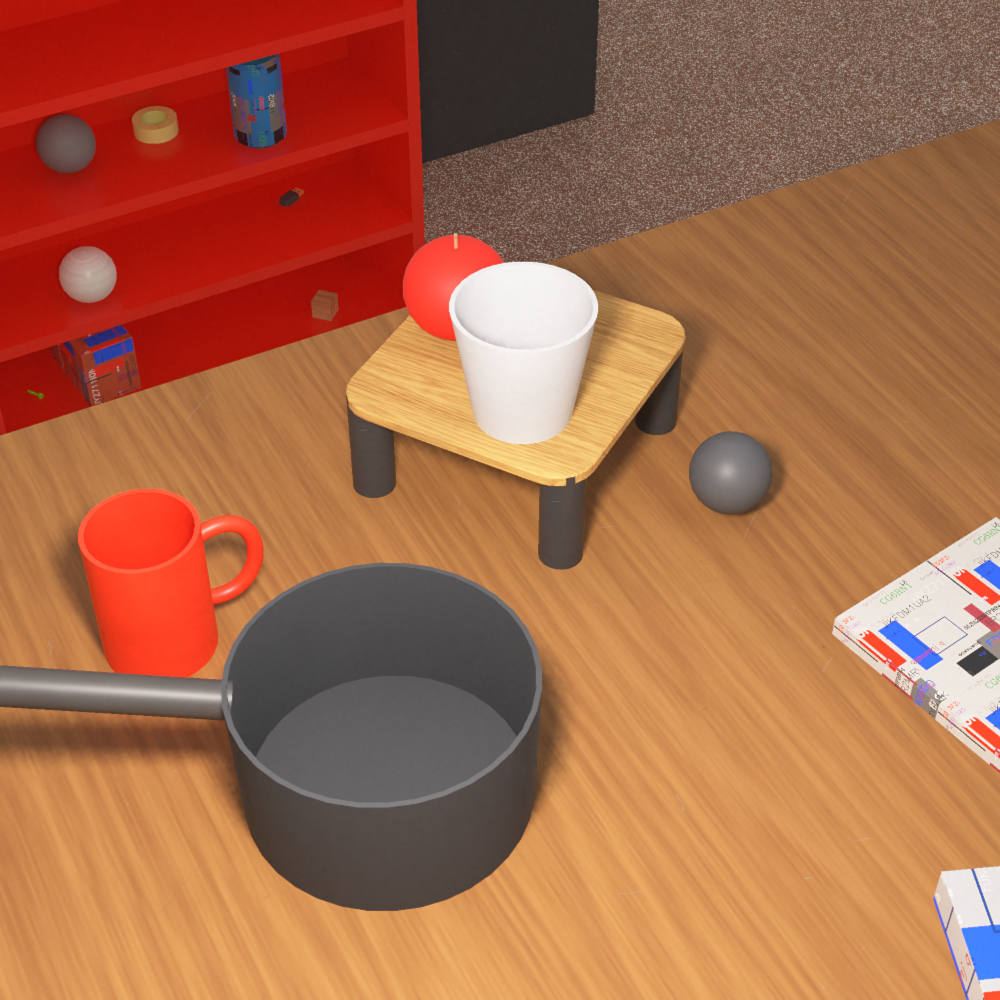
How far back from the lens is pixel (501, 246)?
[a] 249.1 cm
[b] 153.2 cm
Answer: a
Please report the distance between the lens and the pot at (359, 729).
[a] 35.5 cm
[b] 60.6 cm
[c] 176.3 cm
[d] 103.3 cm
Answer: d
What distance is the cup at (523, 320) from the camera at?
[a] 111.5 cm
[b] 313.0 cm
[c] 66.5 cm
[d] 186.8 cm
Answer: a
From where this photo was taken, how far away is the mug at (163, 597)?
[a] 155.8 cm
[b] 101.5 cm
[c] 239.2 cm
Answer: b
Can you tell me which is farther away, pixel (39, 314) or the ball at (730, 472)?
[a] pixel (39, 314)
[b] the ball at (730, 472)
Answer: a
